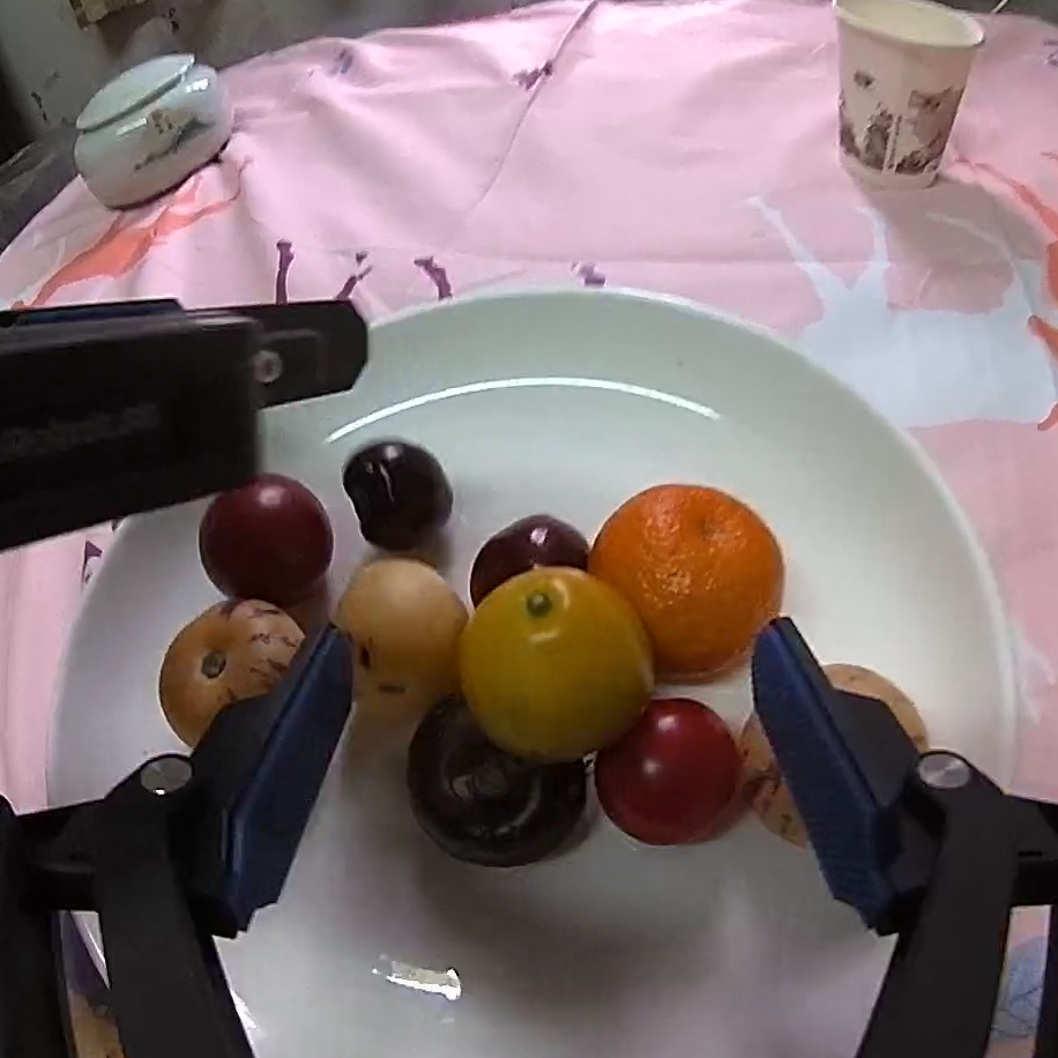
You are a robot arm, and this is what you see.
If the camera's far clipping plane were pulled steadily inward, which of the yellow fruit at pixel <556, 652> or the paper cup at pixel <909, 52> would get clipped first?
The paper cup
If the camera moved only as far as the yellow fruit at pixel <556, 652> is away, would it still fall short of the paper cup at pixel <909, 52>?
Yes
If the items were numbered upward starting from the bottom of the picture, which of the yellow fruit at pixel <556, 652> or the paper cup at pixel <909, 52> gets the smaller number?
The yellow fruit
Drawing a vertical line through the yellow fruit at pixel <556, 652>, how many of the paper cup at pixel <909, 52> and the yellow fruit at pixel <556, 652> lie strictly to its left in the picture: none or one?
None
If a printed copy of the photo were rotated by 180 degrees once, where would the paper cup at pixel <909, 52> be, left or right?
Left
